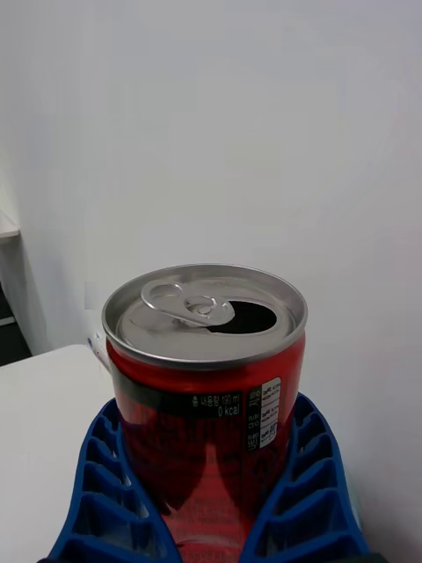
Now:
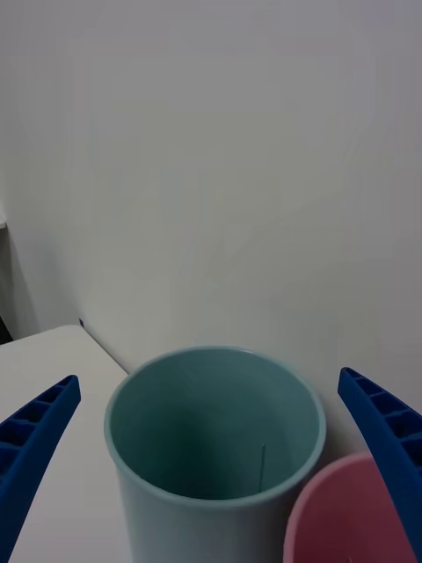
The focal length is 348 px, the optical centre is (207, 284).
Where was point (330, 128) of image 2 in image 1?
[368, 171]
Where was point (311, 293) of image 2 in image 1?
[338, 361]
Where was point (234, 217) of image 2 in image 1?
[247, 260]
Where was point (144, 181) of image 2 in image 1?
[148, 207]
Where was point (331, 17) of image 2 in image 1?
[375, 32]
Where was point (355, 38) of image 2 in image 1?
[408, 59]
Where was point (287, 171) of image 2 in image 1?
[312, 215]
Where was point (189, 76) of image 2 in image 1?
[197, 96]
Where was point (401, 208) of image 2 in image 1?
out of view
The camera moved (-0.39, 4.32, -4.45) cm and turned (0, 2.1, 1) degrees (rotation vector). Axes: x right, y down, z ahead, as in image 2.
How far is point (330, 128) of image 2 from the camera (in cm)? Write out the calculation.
Same point in image 1: (368, 171)
Lens distortion: small
Corrected for the turn = (368, 171) rotated by (0, -2.1, -1) degrees = (351, 170)
Disparity in y = 170 - 128 = 42 px
Pixels from centre = 170 - 284 = -114 px
Depth = (focal length * move down - pixels from centre * move ahead) / disparity = (348 * 4.32 - (-114) * (-4.45)) / 42 = (1503.36 - 507.3) / 42 = 996.06 / 42 = 23.7 cm
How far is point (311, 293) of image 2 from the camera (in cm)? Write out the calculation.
Same point in image 1: (338, 361)
Lens distortion: small
Corrected for the turn = (338, 361) rotated by (0, -2.1, -1) degrees = (325, 358)
Disparity in y = 358 - 293 = 65 px
Pixels from centre = 358 - 284 = 74 px
Depth = (focal length * move down - pixels from centre * move ahead) / disparity = (348 * 4.32 - 74 * (-4.45)) / 65 = (1503.36 - (-329.3)) / 65 = 1832.66 / 65 = 28.2 cm
